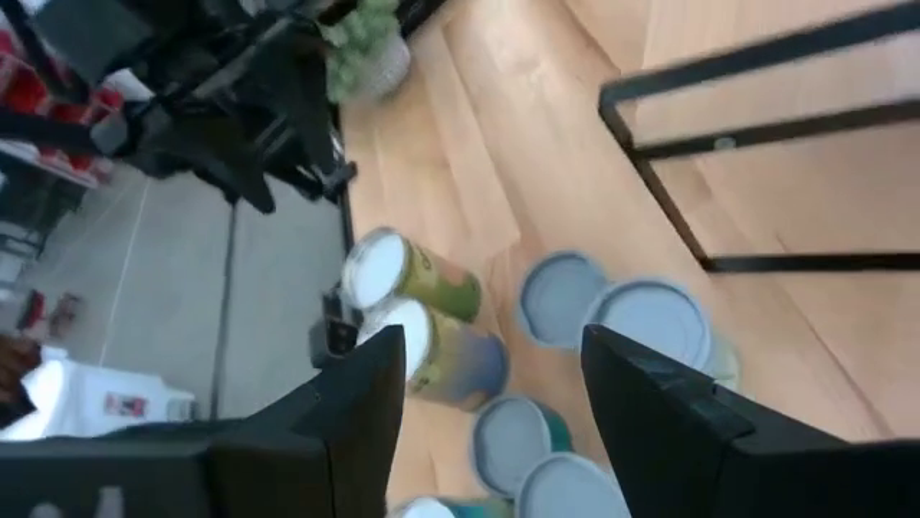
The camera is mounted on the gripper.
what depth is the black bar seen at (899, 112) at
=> 0.148 meters
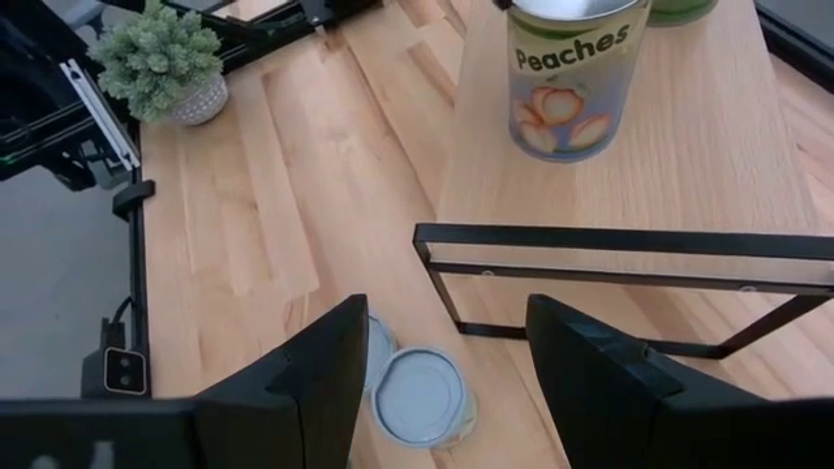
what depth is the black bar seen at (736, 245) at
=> 0.183 meters
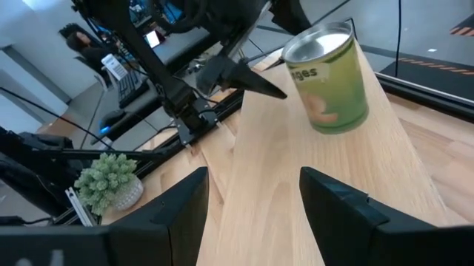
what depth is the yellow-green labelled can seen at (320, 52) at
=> 0.216 meters
